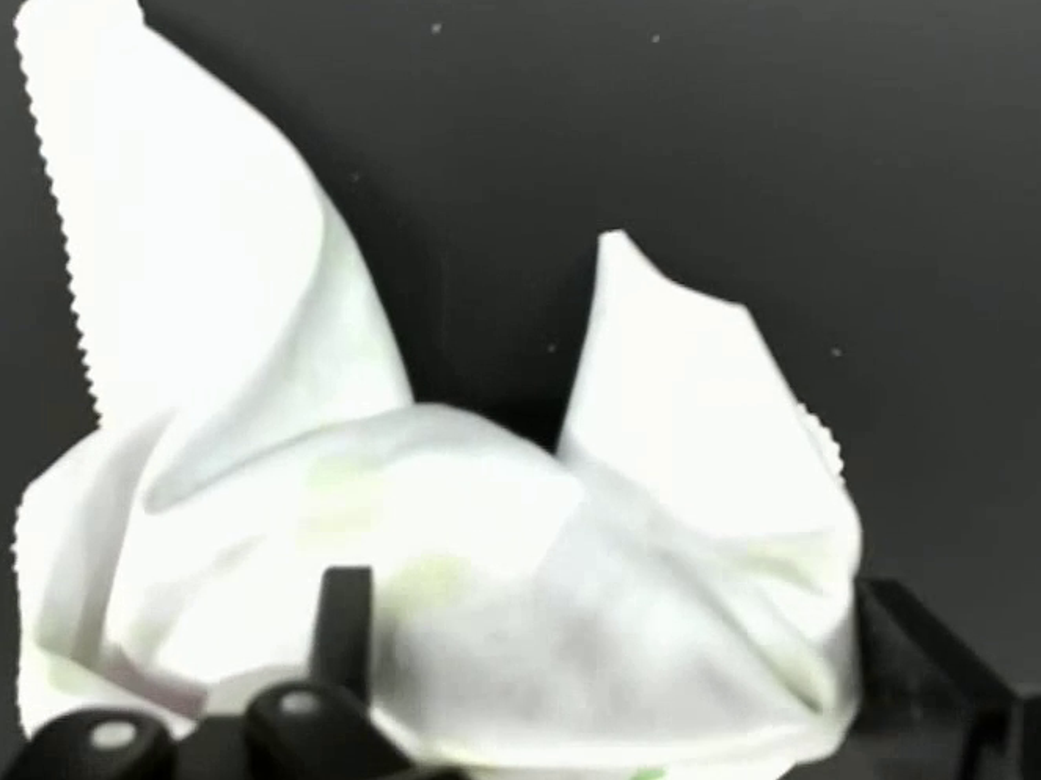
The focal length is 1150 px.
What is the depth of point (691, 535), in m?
0.16
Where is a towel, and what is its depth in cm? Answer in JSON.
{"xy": [435, 512], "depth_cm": 16.1}
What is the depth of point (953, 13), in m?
0.18
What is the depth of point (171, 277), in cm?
18.9
